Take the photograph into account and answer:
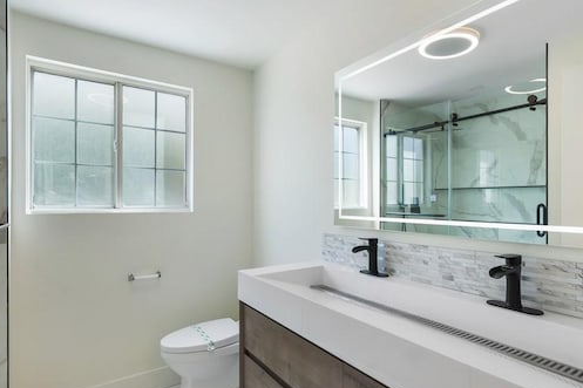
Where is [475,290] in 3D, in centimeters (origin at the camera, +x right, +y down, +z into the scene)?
(67, 35, 116)

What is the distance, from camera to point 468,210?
1254mm

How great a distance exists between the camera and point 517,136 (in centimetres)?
111

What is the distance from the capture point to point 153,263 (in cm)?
239

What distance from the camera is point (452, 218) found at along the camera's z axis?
131cm

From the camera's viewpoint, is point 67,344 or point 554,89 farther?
point 67,344

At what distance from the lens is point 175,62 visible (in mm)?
2519

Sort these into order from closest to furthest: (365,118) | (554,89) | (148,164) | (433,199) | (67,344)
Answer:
(554,89) → (433,199) → (365,118) → (67,344) → (148,164)

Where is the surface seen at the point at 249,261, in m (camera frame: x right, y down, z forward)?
(-0.33, 0.55, 2.75)

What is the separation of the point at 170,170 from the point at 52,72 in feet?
2.88

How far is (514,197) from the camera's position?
111cm

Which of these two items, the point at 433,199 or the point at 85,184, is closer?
the point at 433,199

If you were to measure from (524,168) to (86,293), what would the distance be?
242 cm

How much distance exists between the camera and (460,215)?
1.28 m

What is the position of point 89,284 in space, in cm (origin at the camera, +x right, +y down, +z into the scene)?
(-124, 57, 219)

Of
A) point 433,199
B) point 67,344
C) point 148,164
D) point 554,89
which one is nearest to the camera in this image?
point 554,89

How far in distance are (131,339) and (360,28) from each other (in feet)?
7.71

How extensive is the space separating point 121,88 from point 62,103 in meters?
0.35

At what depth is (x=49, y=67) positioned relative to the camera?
223cm

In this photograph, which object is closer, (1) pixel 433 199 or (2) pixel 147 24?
(1) pixel 433 199

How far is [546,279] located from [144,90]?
8.46ft

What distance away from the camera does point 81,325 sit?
7.09 ft

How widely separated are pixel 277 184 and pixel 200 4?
3.77 feet
